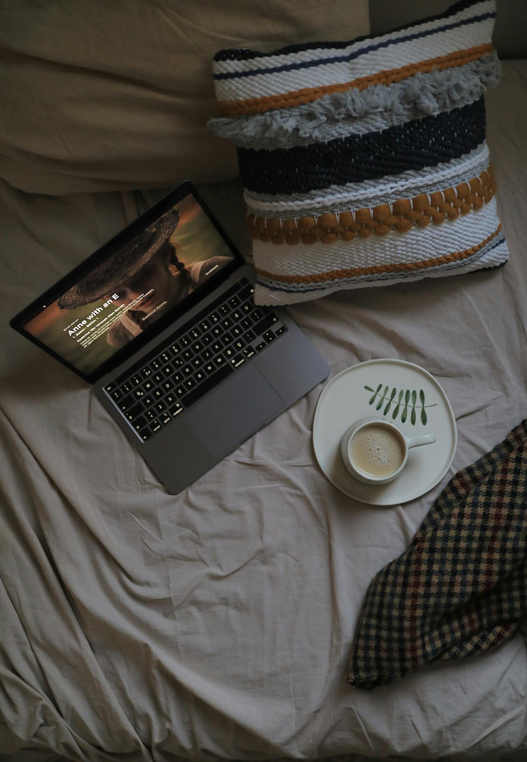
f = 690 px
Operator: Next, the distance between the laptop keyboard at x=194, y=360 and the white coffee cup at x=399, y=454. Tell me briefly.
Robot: roughly 33.2cm
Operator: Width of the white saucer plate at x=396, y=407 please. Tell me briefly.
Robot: I'd put it at 21.5cm.
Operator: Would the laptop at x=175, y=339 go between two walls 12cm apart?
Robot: nope
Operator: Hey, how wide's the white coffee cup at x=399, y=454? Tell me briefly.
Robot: Best guess: 9.4cm.
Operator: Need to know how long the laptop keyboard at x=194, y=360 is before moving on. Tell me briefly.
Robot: It's about 27.0cm long.
